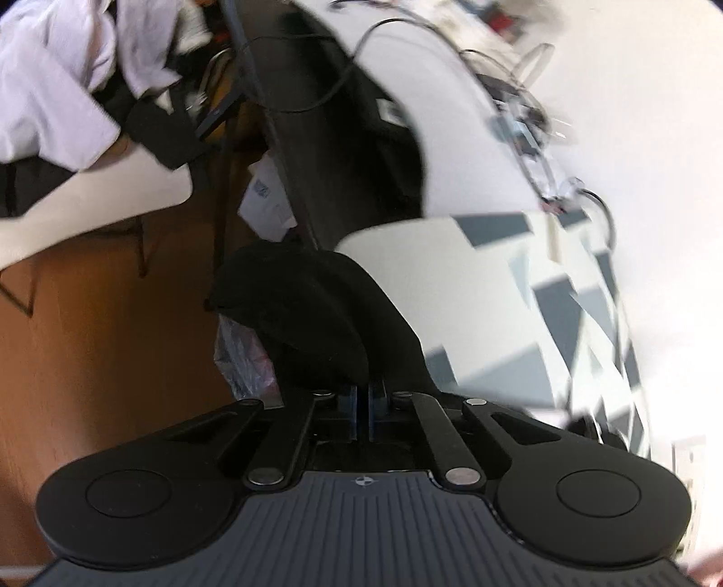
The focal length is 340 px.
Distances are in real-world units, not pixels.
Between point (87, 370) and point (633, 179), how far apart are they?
1.283 meters

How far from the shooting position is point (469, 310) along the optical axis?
237mm

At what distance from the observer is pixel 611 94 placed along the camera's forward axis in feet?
1.405

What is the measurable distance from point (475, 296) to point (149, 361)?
2.622 ft

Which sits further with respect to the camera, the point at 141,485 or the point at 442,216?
the point at 442,216

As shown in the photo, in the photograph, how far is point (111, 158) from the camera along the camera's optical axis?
0.316 meters

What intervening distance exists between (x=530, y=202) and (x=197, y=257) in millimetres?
824

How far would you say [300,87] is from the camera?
0.238m

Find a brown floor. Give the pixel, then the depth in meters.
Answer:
(90, 338), 0.645 meters

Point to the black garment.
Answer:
(307, 307)

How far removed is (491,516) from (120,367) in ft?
2.943

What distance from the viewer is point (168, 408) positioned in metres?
0.722

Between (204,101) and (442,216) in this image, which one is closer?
(442,216)

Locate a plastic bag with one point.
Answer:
(243, 356)

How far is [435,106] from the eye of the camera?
264 millimetres

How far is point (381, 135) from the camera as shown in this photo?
24.0cm

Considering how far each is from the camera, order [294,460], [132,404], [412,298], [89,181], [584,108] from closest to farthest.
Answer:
1. [294,460]
2. [412,298]
3. [89,181]
4. [584,108]
5. [132,404]

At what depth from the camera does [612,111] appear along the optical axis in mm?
441

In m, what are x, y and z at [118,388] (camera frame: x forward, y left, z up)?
(0.663, 0.605, -0.211)

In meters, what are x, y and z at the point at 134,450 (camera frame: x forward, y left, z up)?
(0.059, 0.052, -0.033)
